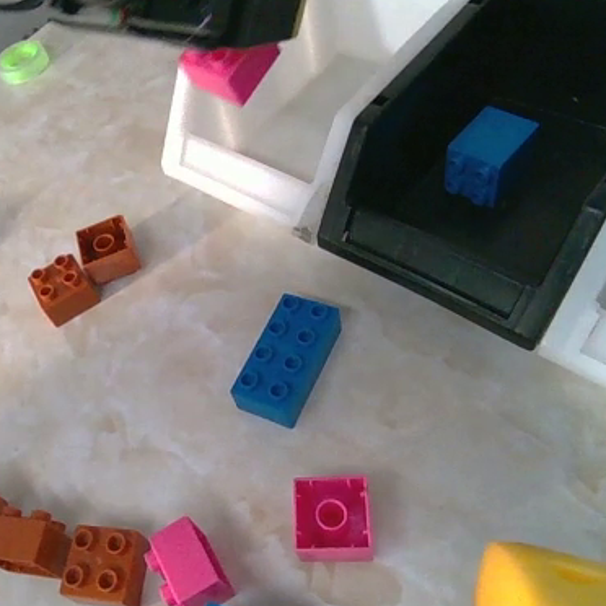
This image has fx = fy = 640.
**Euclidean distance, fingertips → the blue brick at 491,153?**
31.3 cm

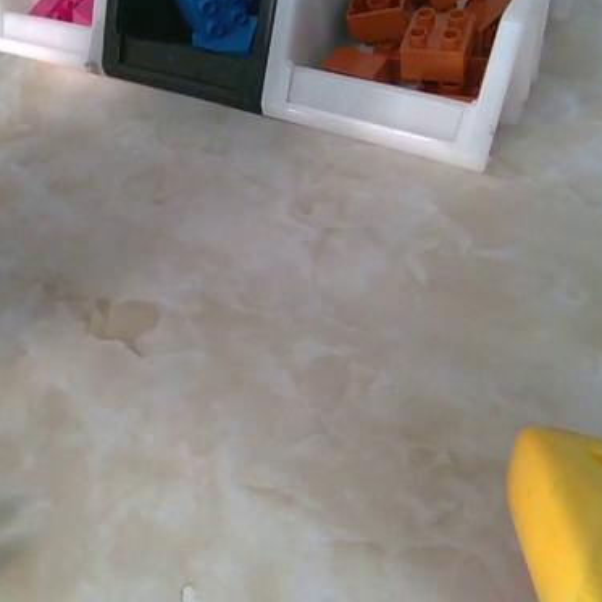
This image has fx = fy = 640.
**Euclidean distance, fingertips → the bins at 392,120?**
23.9 cm

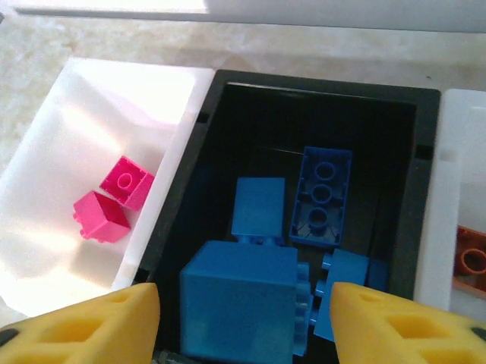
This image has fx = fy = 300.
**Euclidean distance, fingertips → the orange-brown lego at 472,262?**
14.2 cm

